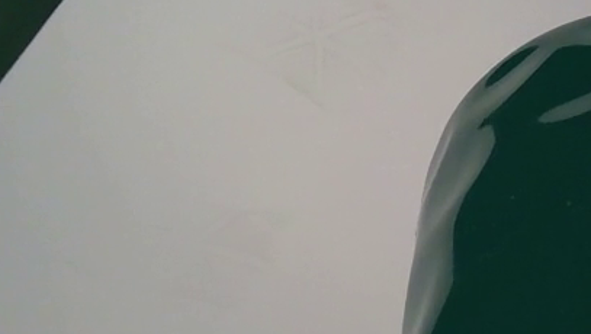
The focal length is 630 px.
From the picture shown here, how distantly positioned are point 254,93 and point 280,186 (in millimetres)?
78

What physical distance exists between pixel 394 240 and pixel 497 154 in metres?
0.349

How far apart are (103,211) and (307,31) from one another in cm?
22.7

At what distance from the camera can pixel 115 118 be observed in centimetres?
56.3

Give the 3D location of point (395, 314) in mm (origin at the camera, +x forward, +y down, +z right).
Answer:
(432, 102, 70)

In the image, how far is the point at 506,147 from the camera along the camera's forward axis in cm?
9.5

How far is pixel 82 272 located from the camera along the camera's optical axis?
1.822 feet

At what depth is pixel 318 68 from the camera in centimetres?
48.3

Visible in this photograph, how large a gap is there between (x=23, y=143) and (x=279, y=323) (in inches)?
11.68

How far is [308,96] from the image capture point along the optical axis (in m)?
0.483

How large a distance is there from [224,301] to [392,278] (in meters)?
0.135

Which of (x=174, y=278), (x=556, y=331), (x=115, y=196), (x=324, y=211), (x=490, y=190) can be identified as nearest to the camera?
(x=556, y=331)

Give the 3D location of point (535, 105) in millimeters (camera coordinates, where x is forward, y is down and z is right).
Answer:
(99, -10, 39)

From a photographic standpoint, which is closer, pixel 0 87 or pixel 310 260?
pixel 310 260

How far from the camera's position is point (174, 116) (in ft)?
1.756

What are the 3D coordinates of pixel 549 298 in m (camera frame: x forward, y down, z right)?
(0.067, 0.015, 0.028)

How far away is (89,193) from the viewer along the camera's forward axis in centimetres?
56.3

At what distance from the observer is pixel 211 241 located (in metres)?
0.504

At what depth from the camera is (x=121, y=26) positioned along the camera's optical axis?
575 millimetres

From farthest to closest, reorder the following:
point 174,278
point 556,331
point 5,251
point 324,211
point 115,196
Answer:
point 5,251, point 115,196, point 174,278, point 324,211, point 556,331

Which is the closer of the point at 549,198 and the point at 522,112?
the point at 549,198

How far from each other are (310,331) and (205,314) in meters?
0.088

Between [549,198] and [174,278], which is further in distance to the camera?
[174,278]
